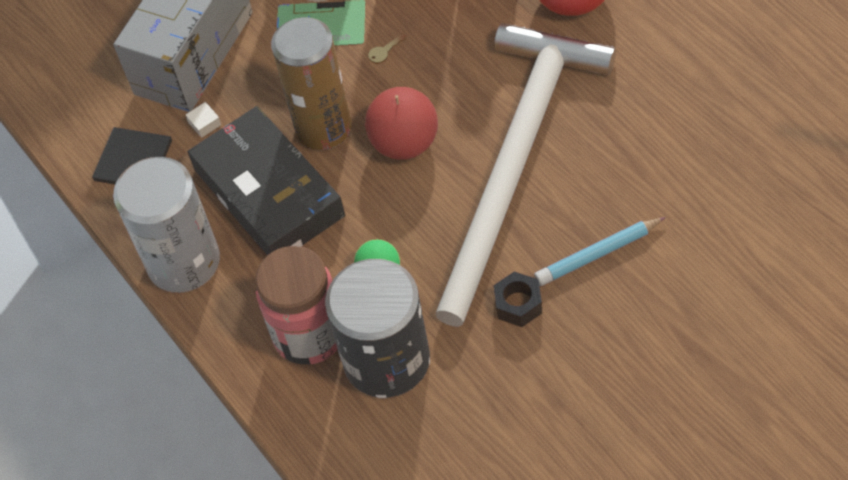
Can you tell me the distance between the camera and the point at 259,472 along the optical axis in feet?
6.640

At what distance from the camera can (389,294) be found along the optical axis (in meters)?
1.279

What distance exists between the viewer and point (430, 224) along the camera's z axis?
1.441 metres

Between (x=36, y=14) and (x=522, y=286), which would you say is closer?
(x=522, y=286)

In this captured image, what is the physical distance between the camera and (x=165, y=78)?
149.6cm

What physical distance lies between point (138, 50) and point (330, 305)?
1.157 feet

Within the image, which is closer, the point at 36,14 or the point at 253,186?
the point at 253,186

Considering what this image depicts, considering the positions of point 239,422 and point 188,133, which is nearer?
point 239,422

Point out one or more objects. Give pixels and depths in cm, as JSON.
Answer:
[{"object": "box", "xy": [266, 182], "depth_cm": 144.2}]

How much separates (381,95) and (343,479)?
0.352m

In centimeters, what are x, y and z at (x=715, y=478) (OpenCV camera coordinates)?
(23.2, 18.9, 128.9)

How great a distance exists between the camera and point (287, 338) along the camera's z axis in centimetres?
133.5

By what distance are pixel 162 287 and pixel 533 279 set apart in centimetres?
32.6

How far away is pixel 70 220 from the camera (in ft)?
7.111

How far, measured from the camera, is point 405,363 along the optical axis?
1.311 metres

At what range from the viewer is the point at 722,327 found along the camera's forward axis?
1359mm

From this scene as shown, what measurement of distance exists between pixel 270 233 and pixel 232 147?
0.335 feet

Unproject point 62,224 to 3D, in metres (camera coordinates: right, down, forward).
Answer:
(-0.482, -0.021, 2.163)
